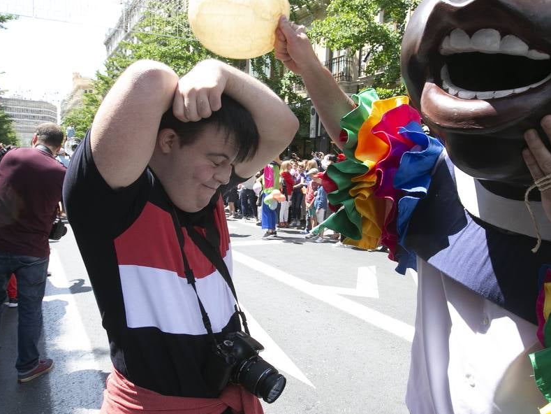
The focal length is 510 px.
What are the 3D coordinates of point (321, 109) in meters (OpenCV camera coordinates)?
(0.14, -0.31, 1.63)

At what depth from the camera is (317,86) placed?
62.2 inches

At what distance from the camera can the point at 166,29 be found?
66.0ft

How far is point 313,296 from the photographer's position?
19.4 feet

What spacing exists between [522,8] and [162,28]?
21.5 metres

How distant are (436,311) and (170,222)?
767 mm

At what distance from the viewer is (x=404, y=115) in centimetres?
150

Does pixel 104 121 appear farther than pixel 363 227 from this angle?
No

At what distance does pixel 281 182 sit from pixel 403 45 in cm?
1105

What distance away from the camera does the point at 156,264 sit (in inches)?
54.2

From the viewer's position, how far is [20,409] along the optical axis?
3.22 meters

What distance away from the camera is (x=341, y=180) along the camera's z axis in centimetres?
148

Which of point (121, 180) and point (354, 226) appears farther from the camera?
point (354, 226)

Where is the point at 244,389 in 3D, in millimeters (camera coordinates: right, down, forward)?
(-86, 511, 1412)

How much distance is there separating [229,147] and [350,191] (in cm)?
37

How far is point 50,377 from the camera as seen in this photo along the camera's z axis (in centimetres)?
369

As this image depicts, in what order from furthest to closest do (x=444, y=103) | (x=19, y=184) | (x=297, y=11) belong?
(x=297, y=11)
(x=19, y=184)
(x=444, y=103)

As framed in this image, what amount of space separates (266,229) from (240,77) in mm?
10071

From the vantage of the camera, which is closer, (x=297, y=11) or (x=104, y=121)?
(x=104, y=121)

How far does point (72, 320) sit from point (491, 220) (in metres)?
4.67

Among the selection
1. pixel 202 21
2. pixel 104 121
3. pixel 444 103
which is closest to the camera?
pixel 444 103

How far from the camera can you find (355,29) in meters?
12.7

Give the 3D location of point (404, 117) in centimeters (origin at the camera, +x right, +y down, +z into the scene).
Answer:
(37, -26, 150)
